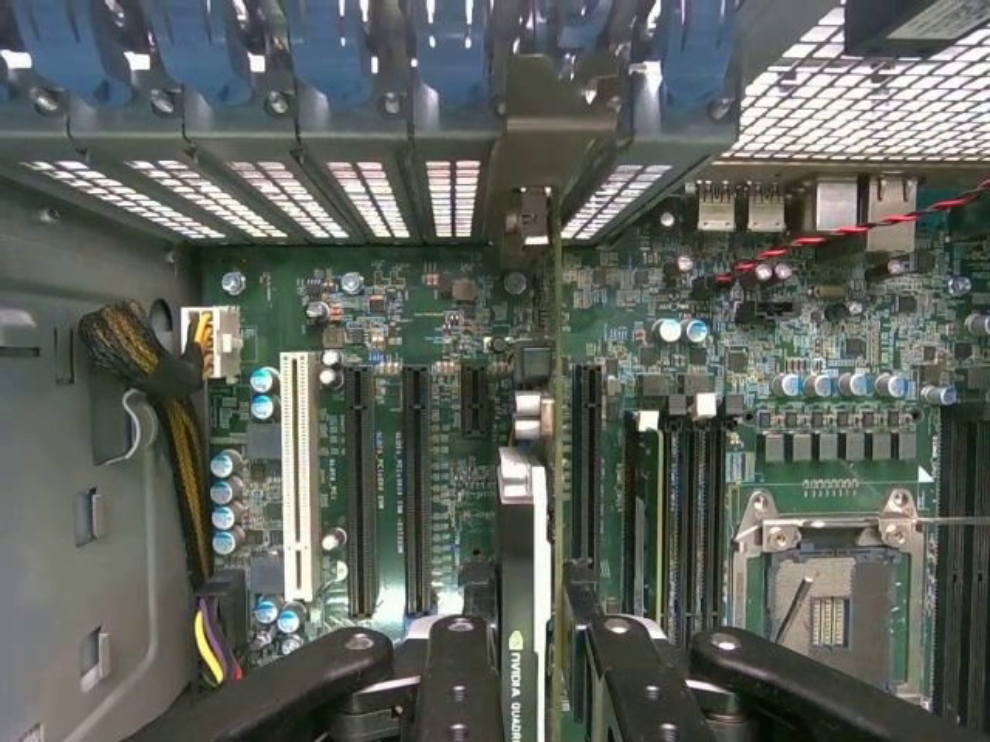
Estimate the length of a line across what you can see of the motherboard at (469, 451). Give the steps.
True size: about 27.6 cm
Edges: (211, 445), (943, 462)
Size in the image = sqrt((943 - 211)^2 + (462 - 445)^2) = 732 px
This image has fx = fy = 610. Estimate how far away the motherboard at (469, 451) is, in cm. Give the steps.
Distance = focal length * true size / size in the image = 610 * 27.6 / 732 = 23.0 cm
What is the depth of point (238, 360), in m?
0.213
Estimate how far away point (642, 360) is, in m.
0.226
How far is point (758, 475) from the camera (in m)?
0.229
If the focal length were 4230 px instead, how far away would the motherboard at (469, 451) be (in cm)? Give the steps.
Distance = focal length * true size / size in the image = 4230 * 27.6 / 732 = 159.5 cm
